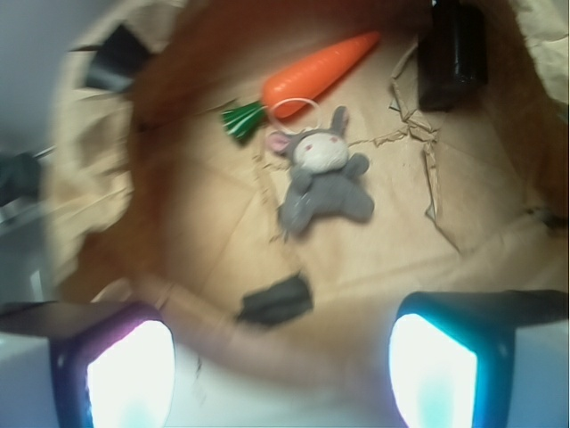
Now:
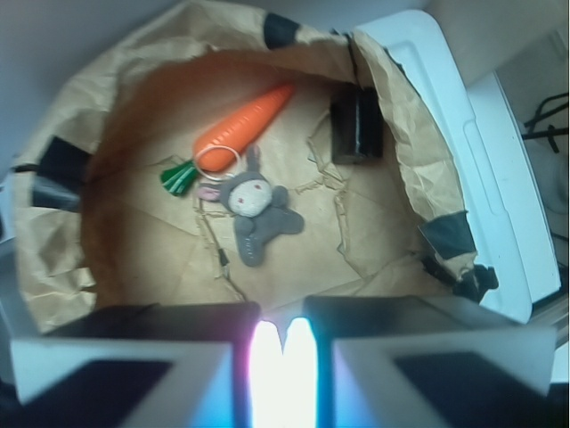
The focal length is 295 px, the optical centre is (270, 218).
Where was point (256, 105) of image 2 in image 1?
[334, 49]
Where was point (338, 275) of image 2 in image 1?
[426, 246]
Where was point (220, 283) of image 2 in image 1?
[276, 246]
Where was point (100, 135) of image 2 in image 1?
[168, 37]
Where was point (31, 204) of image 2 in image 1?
[80, 83]
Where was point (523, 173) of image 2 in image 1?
out of view
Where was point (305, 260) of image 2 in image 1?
[384, 226]
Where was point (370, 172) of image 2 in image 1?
[466, 122]
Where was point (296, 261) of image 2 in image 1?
[371, 226]
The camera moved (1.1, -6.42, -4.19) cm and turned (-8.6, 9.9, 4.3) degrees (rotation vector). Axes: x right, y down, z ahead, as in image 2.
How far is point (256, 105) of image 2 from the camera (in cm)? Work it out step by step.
Match in image 1: (334, 49)
Lens distortion: small
With the camera's turn undone = (334, 49) rotated by (8.6, -9.9, -4.3) degrees = (270, -15)
Shift in y = -15 - 105 = -120 px
Pixels from centre = -15 - 218 = -233 px
Depth = (focal length * move down - pixels from centre * move ahead) / shift = (295 * (-6.42) - (-233) * (-4.19)) / (-120) = (-1893.9 - 976.27) / (-120) = -2870.17 / (-120) = 23.9 cm
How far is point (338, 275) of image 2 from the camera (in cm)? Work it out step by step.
Match in image 1: (426, 246)
Lens distortion: small
With the camera's turn undone = (426, 246) rotated by (8.6, -9.9, -4.3) degrees = (366, 192)
Shift in y = 192 - 275 = -83 px
Pixels from centre = 192 - 218 = -26 px
Depth = (focal length * move down - pixels from centre * move ahead) / shift = (295 * (-6.42) - (-26) * (-4.19)) / (-83) = (-1893.9 - 108.94) / (-83) = -2002.84 / (-83) = 24.1 cm
